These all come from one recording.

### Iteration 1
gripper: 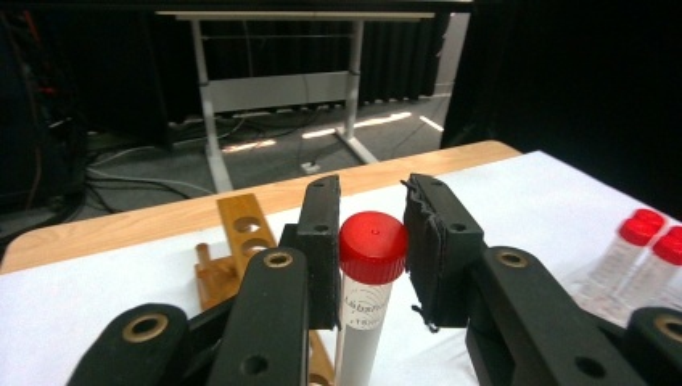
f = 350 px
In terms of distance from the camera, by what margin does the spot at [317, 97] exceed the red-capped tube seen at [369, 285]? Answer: 173.4 centimeters.
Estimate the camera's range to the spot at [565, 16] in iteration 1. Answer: 113.0 centimeters.

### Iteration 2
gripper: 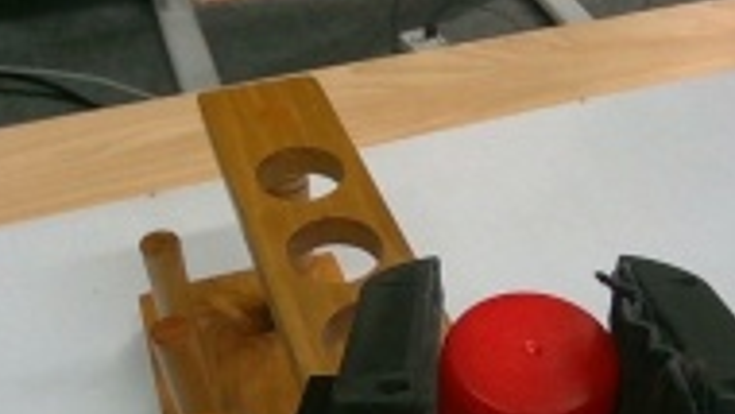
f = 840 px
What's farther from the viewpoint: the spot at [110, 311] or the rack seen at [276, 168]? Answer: The spot at [110, 311].
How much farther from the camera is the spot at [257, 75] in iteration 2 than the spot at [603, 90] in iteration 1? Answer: 51.4 centimeters.

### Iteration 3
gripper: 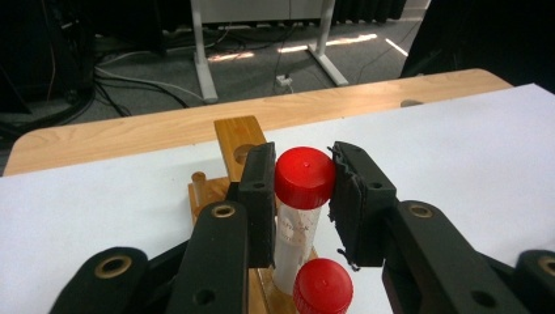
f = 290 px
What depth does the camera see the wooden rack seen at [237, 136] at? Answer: 22.0 centimeters.
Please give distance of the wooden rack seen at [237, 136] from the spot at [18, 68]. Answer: 129.1 centimeters.
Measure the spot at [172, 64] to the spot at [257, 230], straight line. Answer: 175.9 centimeters.
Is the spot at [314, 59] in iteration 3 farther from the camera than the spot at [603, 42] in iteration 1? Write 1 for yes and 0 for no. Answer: 1
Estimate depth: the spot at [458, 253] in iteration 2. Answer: 32.1 centimeters.

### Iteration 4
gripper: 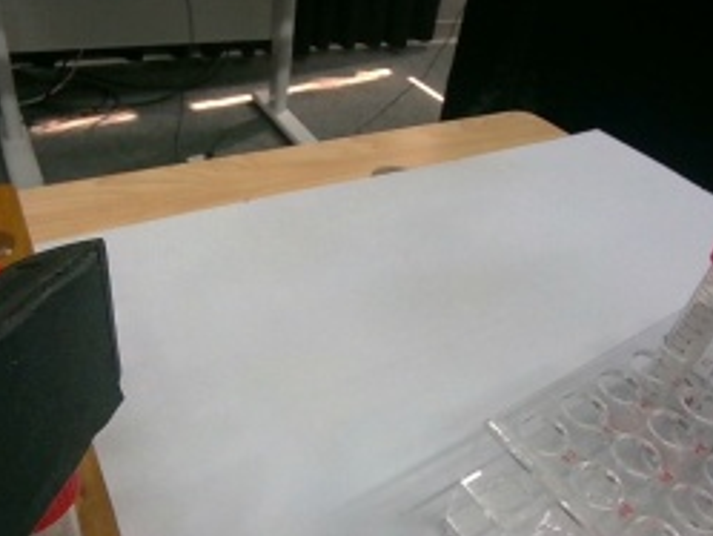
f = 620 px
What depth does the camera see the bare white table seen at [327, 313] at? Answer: 36.6 centimeters.
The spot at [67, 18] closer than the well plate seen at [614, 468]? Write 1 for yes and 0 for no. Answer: 0
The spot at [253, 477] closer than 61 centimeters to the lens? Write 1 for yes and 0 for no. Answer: 1
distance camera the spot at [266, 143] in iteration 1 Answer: 192.4 centimeters.
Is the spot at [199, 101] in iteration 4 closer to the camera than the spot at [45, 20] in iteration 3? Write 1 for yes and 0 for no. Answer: 0
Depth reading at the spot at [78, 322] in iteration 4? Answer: 8.1 centimeters.
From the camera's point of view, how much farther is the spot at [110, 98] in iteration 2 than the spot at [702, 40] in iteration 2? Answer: 103.4 centimeters.
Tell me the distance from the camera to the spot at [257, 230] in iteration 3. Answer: 7.6 centimeters.
